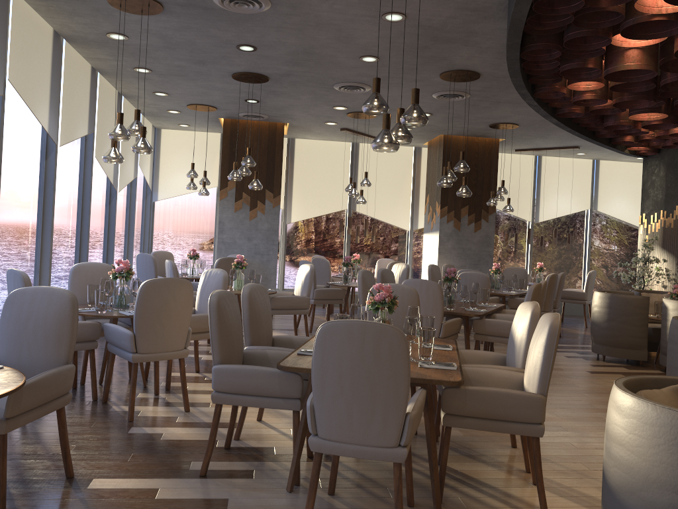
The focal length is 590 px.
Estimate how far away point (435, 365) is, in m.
3.216
